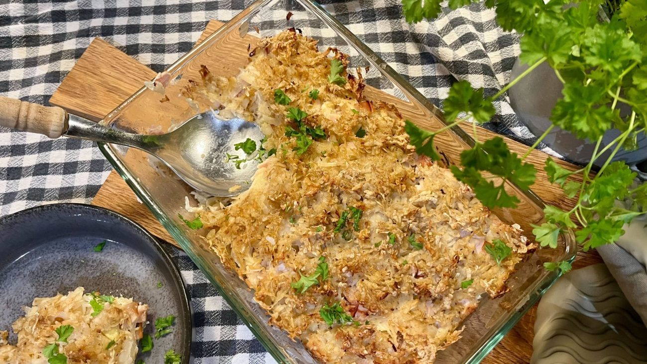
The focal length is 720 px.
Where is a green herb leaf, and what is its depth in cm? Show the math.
Position in the image: (467, 102)
Edge pixels: (447, 96), (495, 111)
Size in pixels = sqrt((495 - 447)^2 + (111 - 96)^2) = 50 px
Actual size ≈ 3.4 cm
Depth = focal length * actual size / size in pixels = 720 * 3.4 / 50 = 49.0 cm
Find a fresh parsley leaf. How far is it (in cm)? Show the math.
Position in the image: (495, 166)
Edge pixels: (461, 158), (529, 186)
Size in pixels = sqrt((529 - 461)^2 + (186 - 158)^2) = 74 px
Actual size ≈ 4.8 cm
Depth = focal length * actual size / size in pixels = 720 * 4.8 / 74 = 46.7 cm
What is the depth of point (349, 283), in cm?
59.7
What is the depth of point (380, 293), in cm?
58.4
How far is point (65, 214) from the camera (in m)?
0.70
